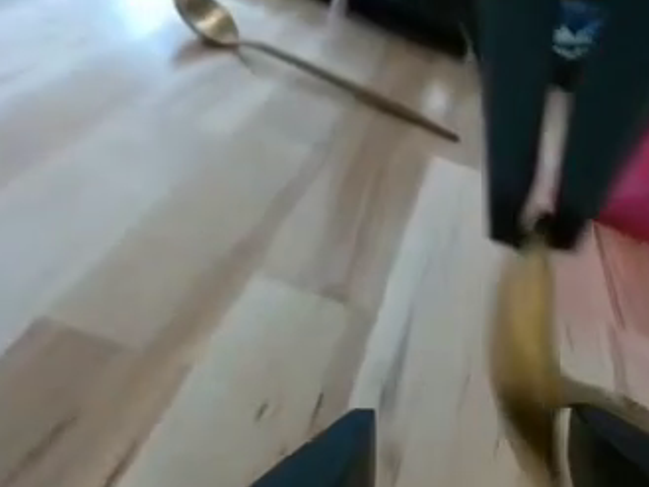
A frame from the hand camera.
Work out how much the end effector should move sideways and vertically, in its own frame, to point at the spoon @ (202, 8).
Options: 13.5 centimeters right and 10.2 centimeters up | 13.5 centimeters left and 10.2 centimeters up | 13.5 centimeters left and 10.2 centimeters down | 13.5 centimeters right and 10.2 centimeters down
13.5 centimeters left and 10.2 centimeters up
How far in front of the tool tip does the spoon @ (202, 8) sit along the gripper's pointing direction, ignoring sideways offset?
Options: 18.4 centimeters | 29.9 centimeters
29.9 centimeters
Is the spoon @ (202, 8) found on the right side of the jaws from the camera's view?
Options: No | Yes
No
